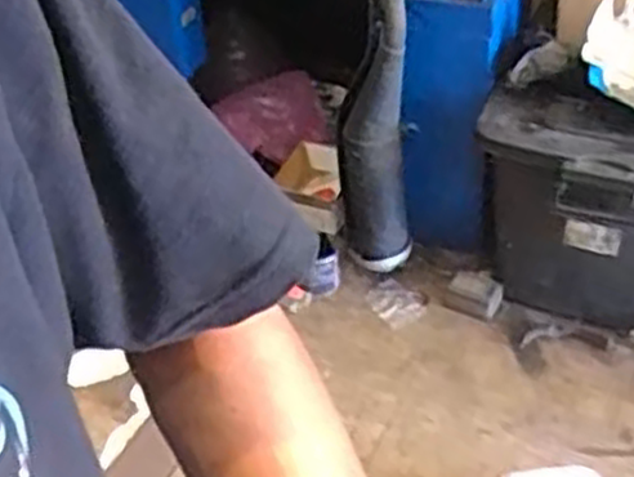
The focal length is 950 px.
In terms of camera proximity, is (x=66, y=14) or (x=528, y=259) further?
(x=528, y=259)

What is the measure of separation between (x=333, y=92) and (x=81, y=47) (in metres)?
2.315

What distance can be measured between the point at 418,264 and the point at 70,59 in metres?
1.927

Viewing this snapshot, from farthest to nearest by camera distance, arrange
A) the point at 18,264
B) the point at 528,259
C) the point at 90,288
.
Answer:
1. the point at 528,259
2. the point at 90,288
3. the point at 18,264

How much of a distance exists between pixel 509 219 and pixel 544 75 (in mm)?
310

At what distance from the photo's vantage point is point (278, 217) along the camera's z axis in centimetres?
34.7

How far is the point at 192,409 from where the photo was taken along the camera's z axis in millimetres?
417

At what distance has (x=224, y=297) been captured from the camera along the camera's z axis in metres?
0.363

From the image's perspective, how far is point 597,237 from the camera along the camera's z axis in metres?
1.831

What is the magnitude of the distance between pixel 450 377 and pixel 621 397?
32.9 cm

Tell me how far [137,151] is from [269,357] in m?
0.137

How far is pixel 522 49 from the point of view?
1867 mm

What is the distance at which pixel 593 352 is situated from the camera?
1.906 meters

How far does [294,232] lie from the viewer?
0.348 meters

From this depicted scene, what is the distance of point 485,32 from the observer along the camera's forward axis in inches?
72.52

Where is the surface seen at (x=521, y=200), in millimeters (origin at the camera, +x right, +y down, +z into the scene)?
(413, -77, 1898)

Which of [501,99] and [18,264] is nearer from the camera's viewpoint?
[18,264]

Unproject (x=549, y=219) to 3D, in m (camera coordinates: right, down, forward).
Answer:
(0.466, -0.037, 1.878)

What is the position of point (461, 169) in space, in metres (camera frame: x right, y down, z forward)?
(0.309, -0.147, 1.999)

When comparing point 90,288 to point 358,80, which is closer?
point 90,288

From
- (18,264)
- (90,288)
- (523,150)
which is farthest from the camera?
(523,150)

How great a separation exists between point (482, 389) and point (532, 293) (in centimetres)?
28.3

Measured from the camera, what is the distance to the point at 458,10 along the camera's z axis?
6.055 feet
